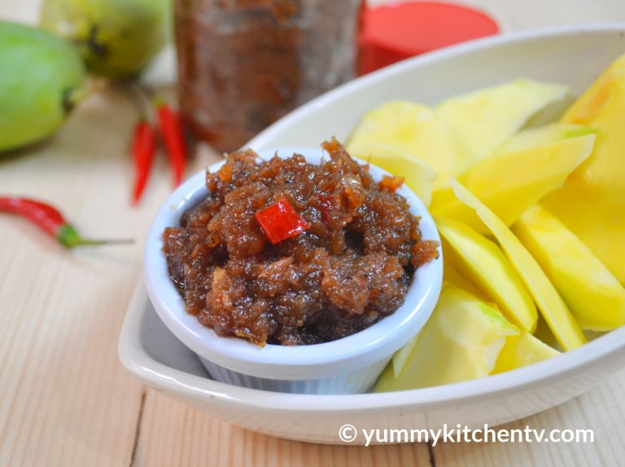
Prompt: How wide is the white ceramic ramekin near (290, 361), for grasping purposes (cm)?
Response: 6.4 cm.

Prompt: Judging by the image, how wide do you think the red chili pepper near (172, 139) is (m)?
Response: 0.008 m.

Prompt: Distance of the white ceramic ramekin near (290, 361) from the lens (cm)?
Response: 20.9 cm.

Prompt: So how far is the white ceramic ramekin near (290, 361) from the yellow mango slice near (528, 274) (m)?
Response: 0.073 m.

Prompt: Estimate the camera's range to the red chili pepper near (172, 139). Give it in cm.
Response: 36.2 cm.

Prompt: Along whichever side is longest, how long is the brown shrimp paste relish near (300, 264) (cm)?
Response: 6.6 cm.

